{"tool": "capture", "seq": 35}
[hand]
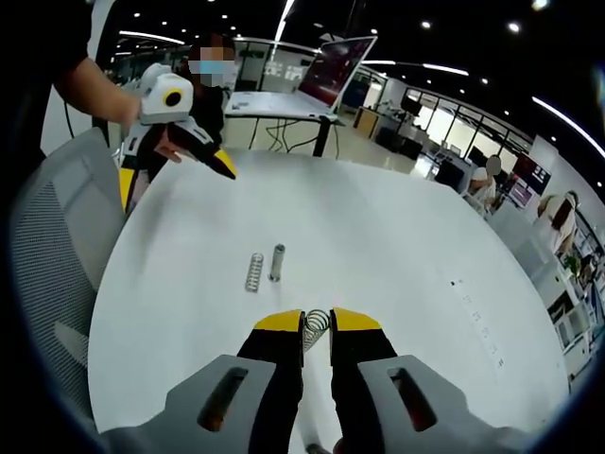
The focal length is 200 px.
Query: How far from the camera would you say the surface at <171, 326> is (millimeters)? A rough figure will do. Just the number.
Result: 155
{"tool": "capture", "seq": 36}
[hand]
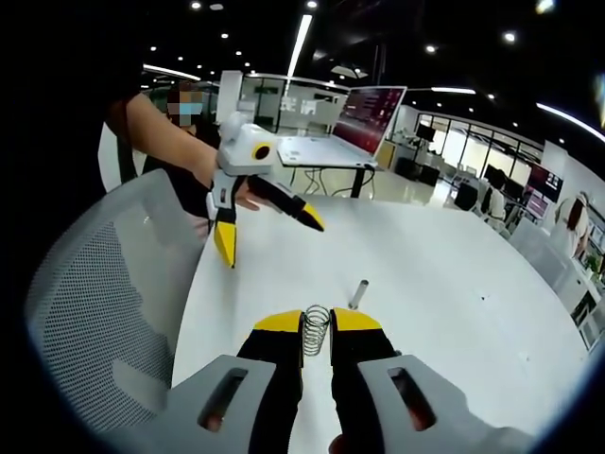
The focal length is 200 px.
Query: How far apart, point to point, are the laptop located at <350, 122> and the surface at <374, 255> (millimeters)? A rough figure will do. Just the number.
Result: 485
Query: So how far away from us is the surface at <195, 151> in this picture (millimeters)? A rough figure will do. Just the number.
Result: 259
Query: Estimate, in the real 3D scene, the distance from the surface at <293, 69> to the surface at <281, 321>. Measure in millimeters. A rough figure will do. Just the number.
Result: 6125
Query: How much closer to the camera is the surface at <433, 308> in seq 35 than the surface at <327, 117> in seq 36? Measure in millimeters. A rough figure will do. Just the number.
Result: 4875
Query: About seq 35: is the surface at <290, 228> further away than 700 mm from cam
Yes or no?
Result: No
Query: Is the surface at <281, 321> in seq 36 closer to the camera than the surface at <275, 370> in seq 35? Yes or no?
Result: No
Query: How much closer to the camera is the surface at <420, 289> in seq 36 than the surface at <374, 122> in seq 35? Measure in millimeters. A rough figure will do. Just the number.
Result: 3974
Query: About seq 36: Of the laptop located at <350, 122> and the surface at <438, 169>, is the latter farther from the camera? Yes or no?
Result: Yes
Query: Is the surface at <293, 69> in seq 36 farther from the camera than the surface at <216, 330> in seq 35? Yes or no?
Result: Yes
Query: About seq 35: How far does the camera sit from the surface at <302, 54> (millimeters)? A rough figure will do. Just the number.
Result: 4030
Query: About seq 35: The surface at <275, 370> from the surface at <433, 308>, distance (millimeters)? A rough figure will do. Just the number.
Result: 309
